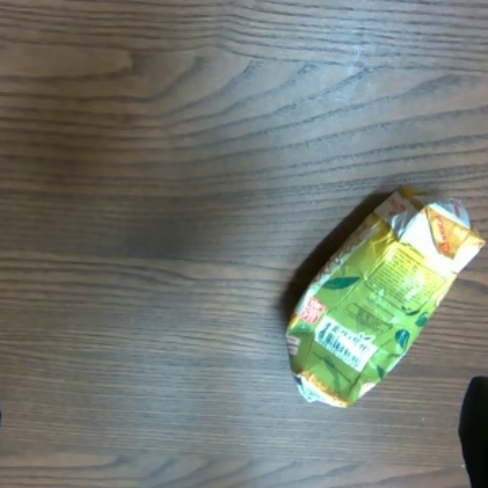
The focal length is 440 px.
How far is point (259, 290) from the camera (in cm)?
29.3
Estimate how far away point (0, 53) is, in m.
0.245
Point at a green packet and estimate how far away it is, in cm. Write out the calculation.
Location: (376, 292)
Edges: (331, 258), (420, 330)
Size in the image = sqrt((420 - 331)^2 + (330 - 258)^2) = 114 px
Actual size ≈ 6.4 cm
Distance = focal length * actual size / size in the image = 440 * 6.4 / 114 = 24.7 cm
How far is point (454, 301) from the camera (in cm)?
29.6
